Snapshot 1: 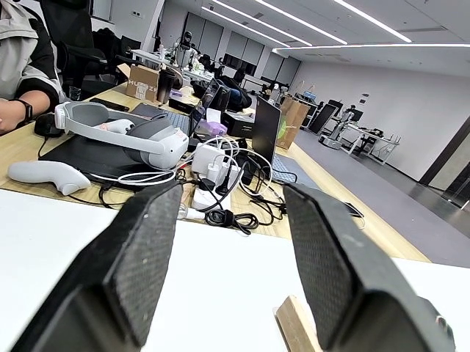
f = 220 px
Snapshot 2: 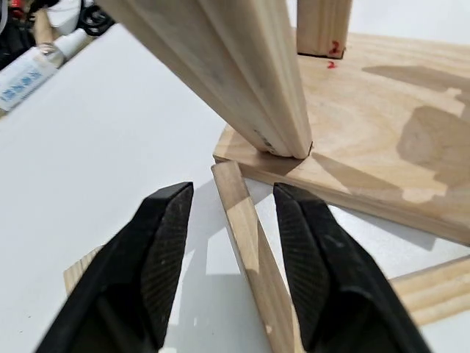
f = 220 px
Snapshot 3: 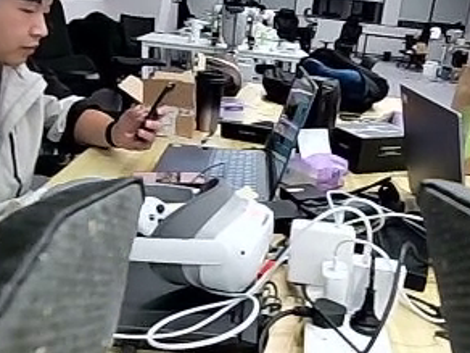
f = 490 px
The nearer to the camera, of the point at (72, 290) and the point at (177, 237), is the point at (72, 290).
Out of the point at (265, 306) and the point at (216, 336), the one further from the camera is the point at (265, 306).
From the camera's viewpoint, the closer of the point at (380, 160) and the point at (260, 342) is the point at (260, 342).
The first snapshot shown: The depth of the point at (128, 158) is 19.9 in.
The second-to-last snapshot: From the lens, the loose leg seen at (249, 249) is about 5.5 in away.
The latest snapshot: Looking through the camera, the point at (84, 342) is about 3.1 in away.
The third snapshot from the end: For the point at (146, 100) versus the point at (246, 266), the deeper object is the point at (146, 100).
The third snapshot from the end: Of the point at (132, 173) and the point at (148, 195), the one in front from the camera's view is the point at (148, 195).
